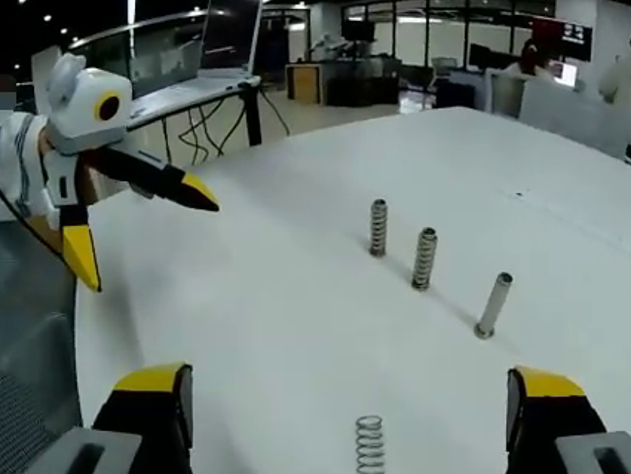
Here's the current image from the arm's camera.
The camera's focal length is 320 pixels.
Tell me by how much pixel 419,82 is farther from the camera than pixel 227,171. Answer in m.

4.210 m

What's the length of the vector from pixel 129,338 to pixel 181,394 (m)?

0.211 m

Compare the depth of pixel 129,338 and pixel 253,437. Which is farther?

pixel 129,338

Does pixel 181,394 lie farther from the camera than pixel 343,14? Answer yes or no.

no

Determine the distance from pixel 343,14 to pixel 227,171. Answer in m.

6.322 m

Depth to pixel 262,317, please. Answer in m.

0.254 m

